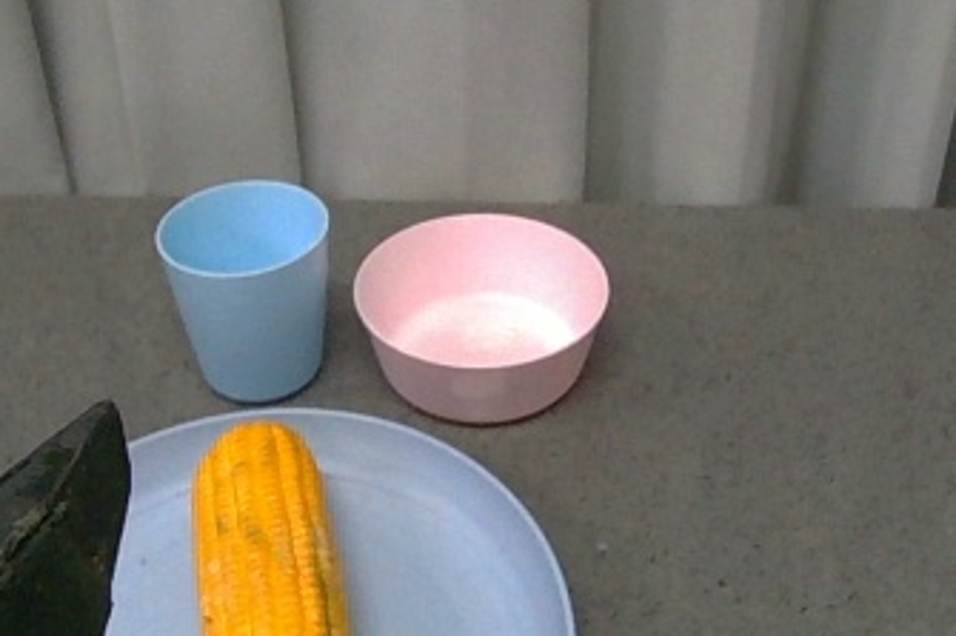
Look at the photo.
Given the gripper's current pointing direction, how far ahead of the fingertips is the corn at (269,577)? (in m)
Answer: Approx. 0.189 m.
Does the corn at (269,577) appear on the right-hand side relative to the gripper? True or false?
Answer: false
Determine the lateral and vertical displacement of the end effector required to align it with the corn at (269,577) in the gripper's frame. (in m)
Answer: 0.080 m left, then 0.241 m down.
